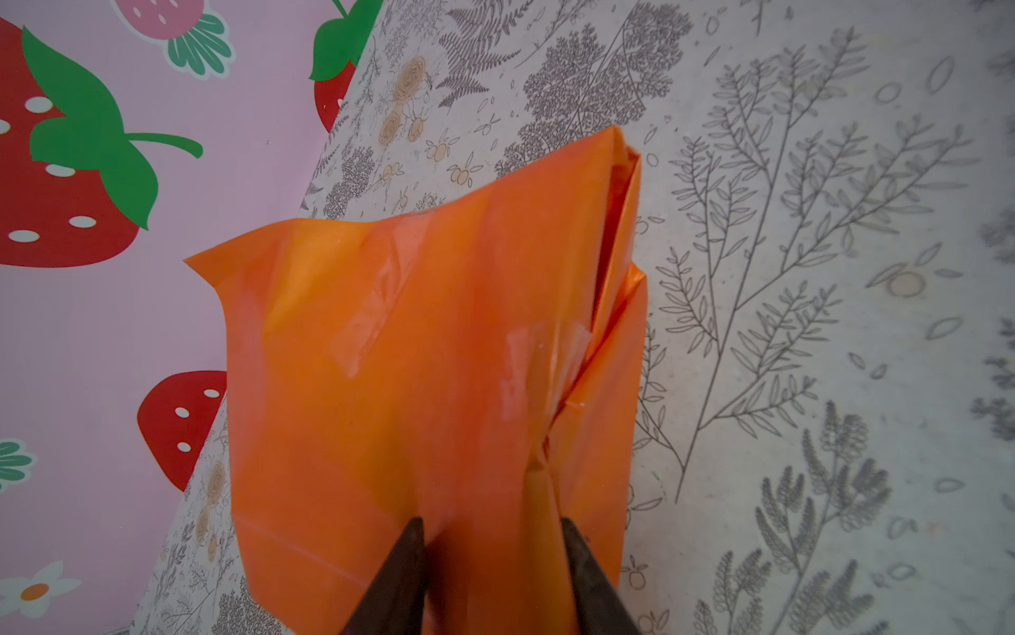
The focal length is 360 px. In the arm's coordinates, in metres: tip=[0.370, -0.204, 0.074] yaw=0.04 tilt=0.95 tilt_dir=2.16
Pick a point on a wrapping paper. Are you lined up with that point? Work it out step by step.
Wrapping paper: at (429, 357)
Where the gripper would land, going straight down: (496, 531)
Error right in the picture ≈ -0.014 m
Error up in the picture ≈ 0.044 m
Picture right, in the arm's axes = (cos(yaw), sin(yaw)) = (cos(0.04), sin(0.04)) = (0.999, 0.040)
Picture up, in the arm's axes = (-sin(yaw), cos(yaw)) = (-0.040, 0.999)
Move = error right × picture right + error up × picture up = -0.014 × (0.999, 0.040) + 0.044 × (-0.040, 0.999) = (-0.016, 0.043) m
Goal = tip + move = (0.370, -0.204) + (-0.016, 0.043) = (0.354, -0.161) m
Distance to move = √((-0.016)² + 0.043²) = 0.046 m
Lined up (within 0.02 m)? 0.046 ≥ 0.02, so no
